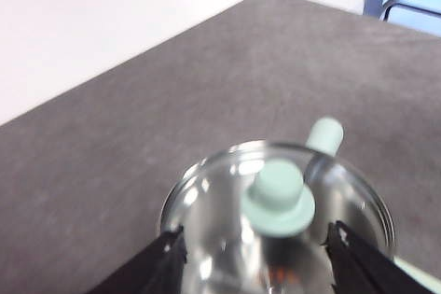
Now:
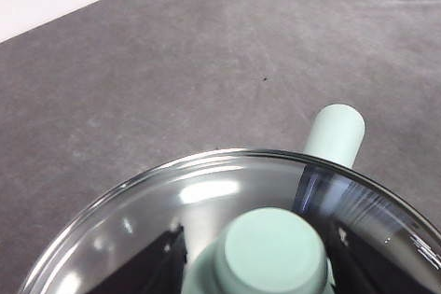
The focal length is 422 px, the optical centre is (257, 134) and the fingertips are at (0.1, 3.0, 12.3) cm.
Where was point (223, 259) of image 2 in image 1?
[259, 180]
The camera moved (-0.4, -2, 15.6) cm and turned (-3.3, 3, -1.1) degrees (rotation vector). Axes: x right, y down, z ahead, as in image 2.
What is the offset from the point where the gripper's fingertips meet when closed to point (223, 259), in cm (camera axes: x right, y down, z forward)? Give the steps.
Match in image 1: (259, 180)
Lens distortion: small
With the camera's turn undone = (259, 180) rotated by (3.3, -3, 1.1) degrees = (236, 155)
Parallax in y = 155 - 259 = -104 px
Pixels from centre = 155 - 134 = 21 px
Depth = (focal length × move down - pixels from centre × move ahead) / parallax = (422 × (-2) - 21 × 15.6) / (-104) = (-844 - 327.6) / (-104) = -1171.6 / (-104) = 11.3 cm
Right of the camera = (x - centre x) × depth / focal length = (223 - 257) × 11.3 / 422 = -0.9 cm
Down from the camera = (y - centre y) × depth / focal length = (259 - 134) × 11.3 / 422 = 3.3 cm
Offset = (right, down, depth) - fingertips = (-0.9, 3.3, 11.3) - (0.1, 3.0, 12.3) = (-1.0, 0.3, -1.0) cm
Between the fingers? yes
